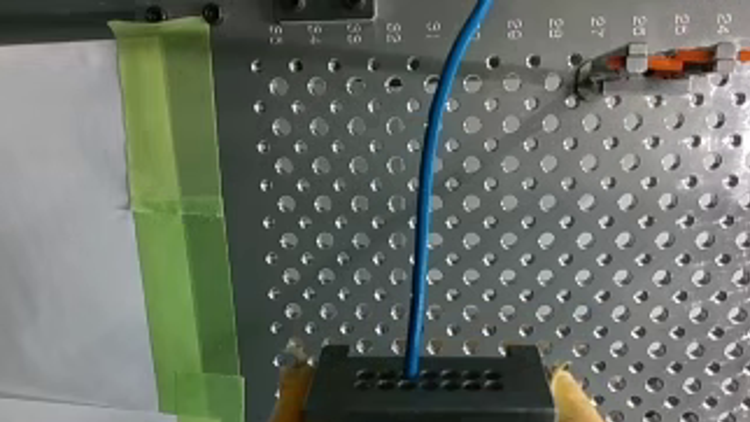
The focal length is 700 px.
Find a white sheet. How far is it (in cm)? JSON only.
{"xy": [31, 294], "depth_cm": 40.5}
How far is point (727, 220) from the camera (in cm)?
36.6
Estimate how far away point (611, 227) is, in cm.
36.7
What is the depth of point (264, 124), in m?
0.37
